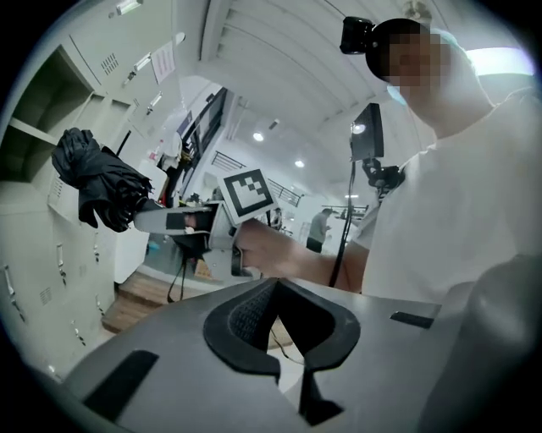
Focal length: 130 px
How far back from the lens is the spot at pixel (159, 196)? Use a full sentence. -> The depth of the spot at pixel (159, 196) is 105.2cm.
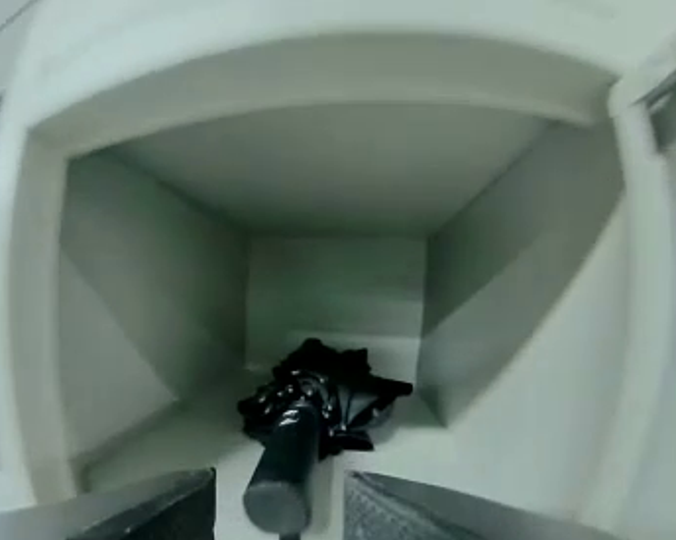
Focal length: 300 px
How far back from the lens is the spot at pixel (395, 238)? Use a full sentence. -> The depth of the spot at pixel (395, 238) is 46.8cm.
